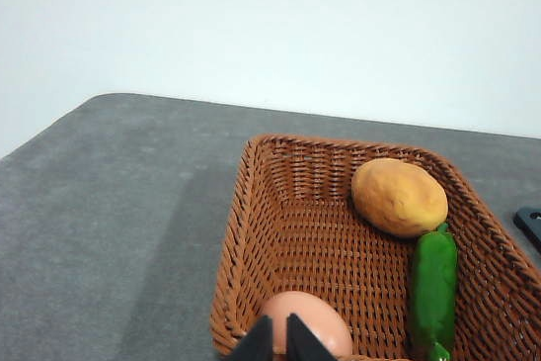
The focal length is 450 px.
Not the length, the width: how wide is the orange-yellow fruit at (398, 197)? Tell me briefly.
0.061 metres wide.
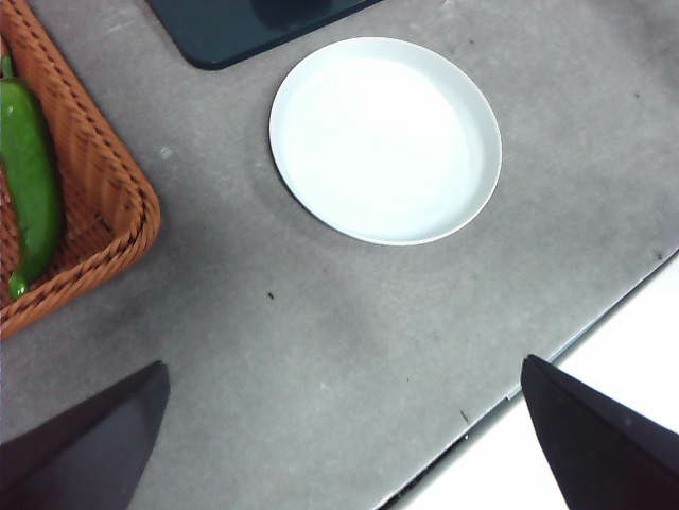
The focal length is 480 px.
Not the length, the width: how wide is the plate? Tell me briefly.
0.187 metres wide.
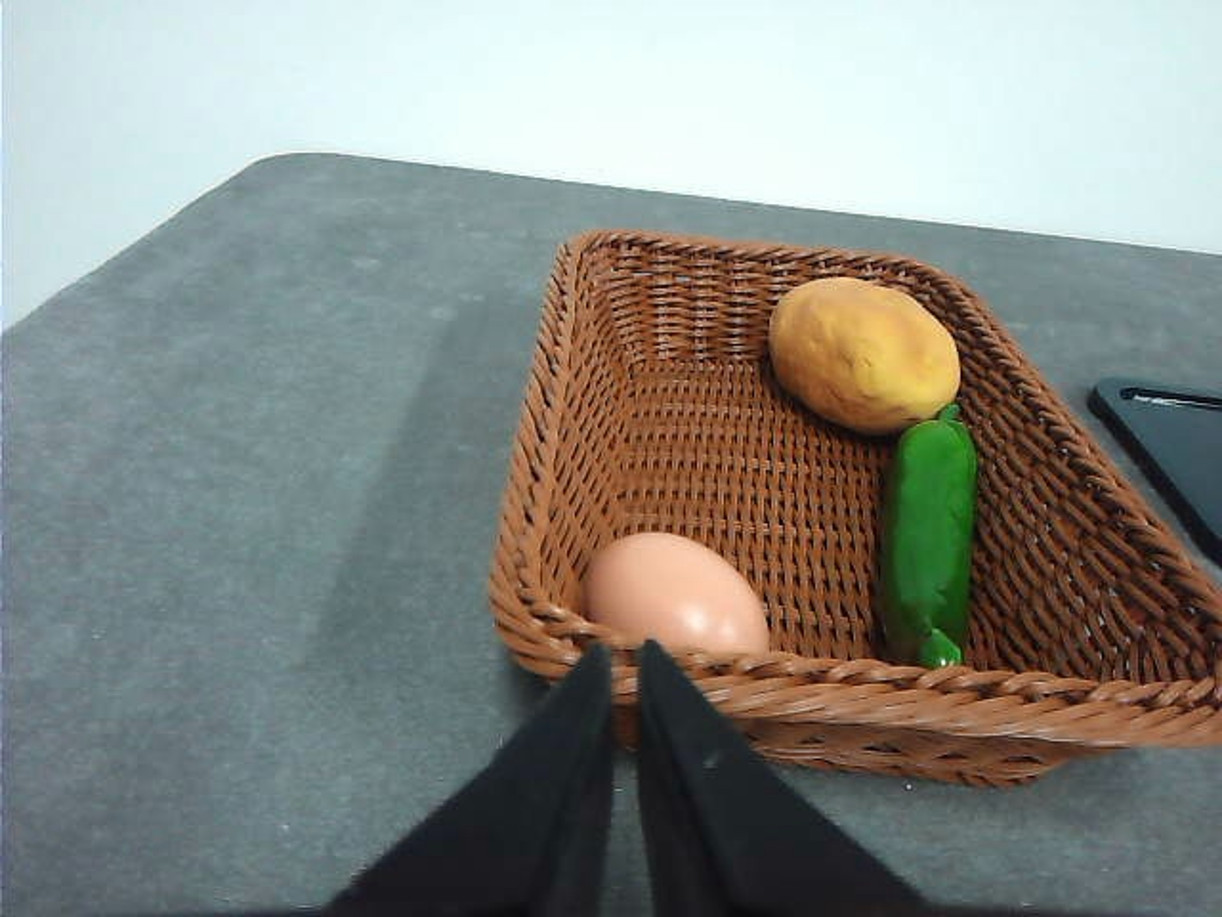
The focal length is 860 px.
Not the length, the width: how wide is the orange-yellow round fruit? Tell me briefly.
0.084 metres wide.
